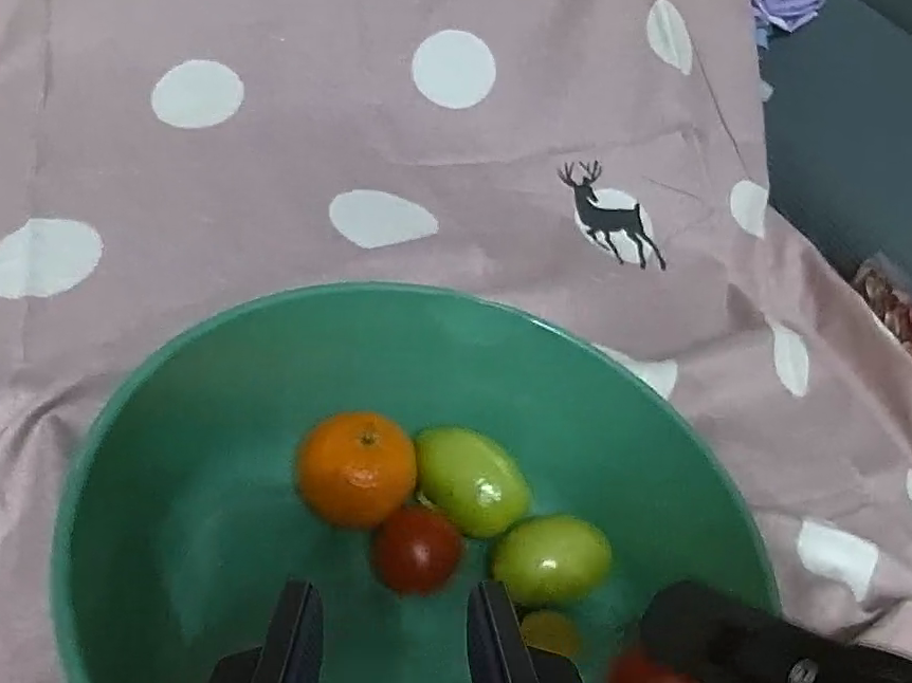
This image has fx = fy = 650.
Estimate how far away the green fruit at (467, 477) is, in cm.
24.5
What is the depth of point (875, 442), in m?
0.41
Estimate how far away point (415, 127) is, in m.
0.46
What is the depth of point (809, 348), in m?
0.47
